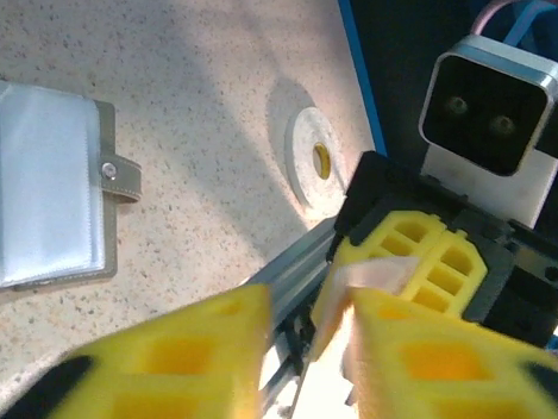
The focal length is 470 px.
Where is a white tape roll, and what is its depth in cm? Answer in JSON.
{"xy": [313, 161], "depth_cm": 51.4}
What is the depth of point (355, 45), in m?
0.742
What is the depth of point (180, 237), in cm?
32.2
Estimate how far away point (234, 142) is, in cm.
39.9
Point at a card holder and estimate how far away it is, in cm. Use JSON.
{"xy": [10, 179], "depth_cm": 21.8}
